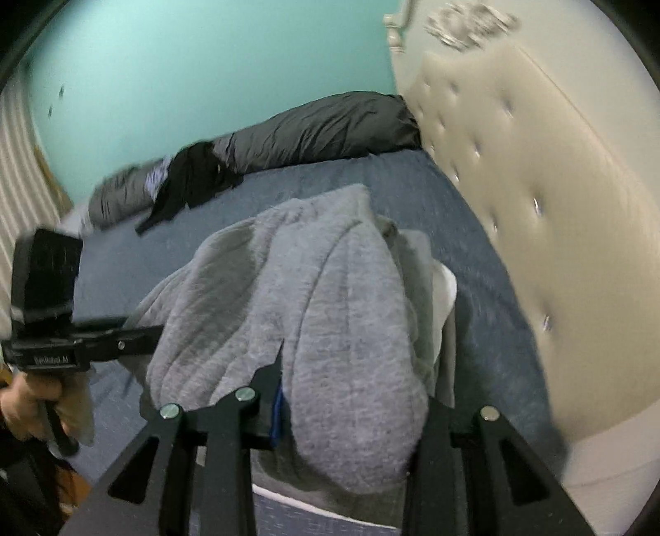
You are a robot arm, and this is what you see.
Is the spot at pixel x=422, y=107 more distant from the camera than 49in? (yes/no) no
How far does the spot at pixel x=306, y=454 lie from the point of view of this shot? 67mm
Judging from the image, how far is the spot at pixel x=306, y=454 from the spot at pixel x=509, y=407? 232mm
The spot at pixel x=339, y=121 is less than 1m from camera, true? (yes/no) yes
